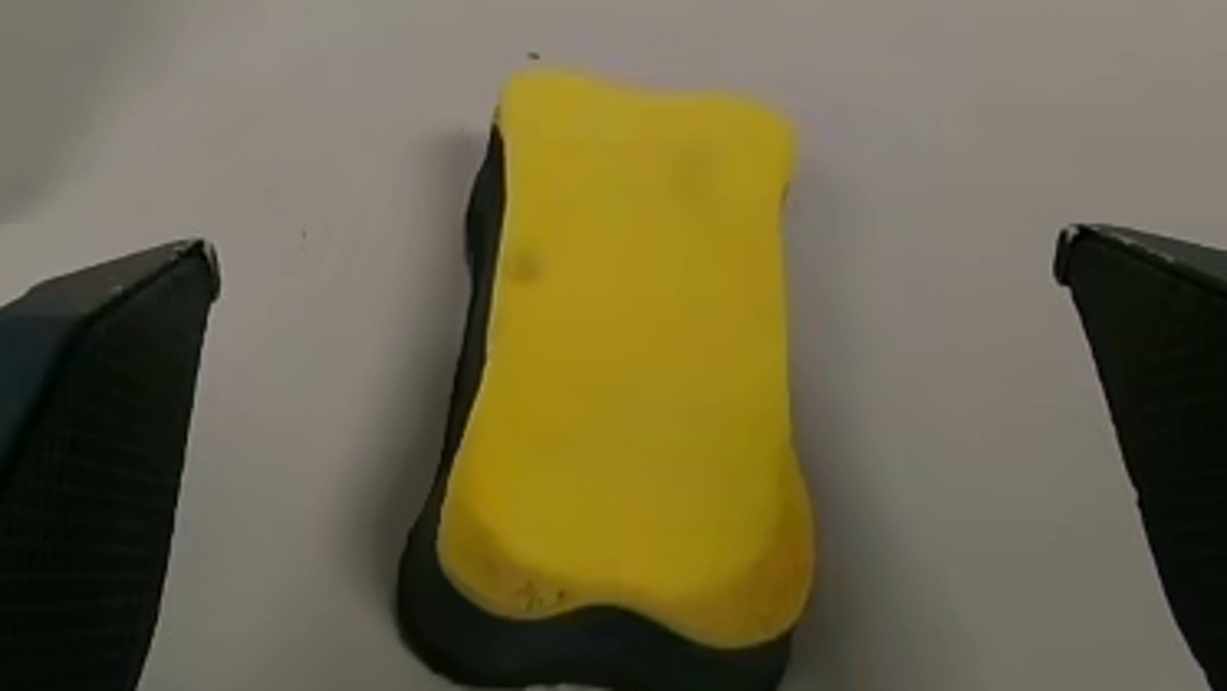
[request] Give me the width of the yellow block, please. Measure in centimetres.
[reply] Around 2.8 cm, I'd say.
